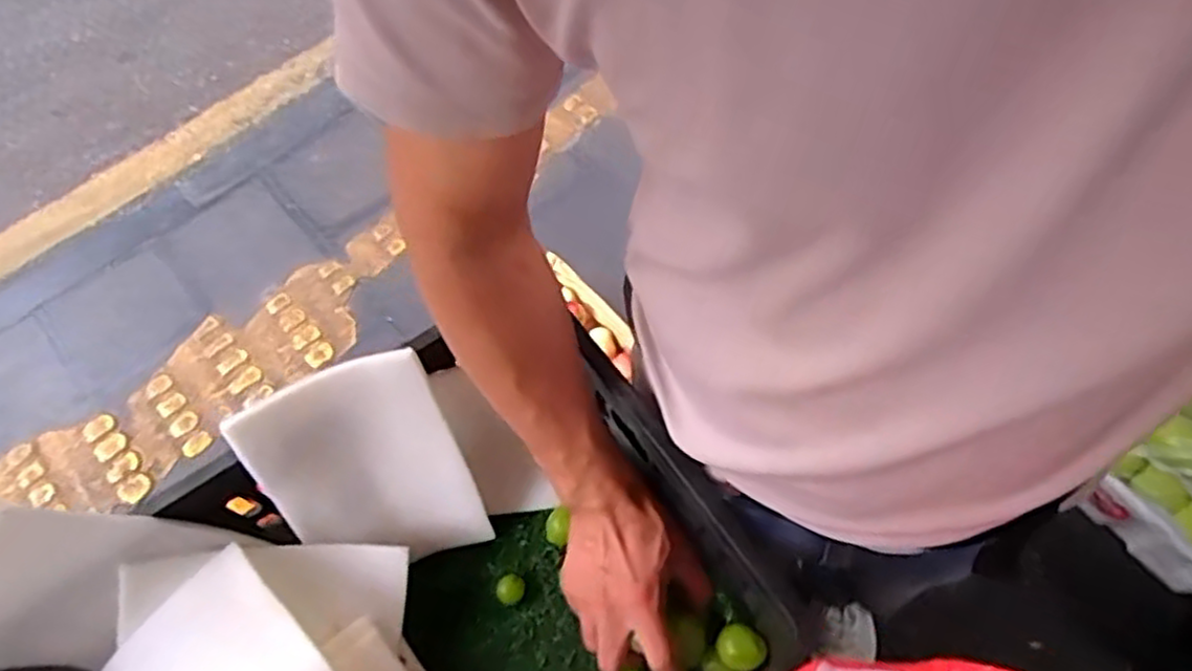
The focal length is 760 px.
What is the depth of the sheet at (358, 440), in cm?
57.2
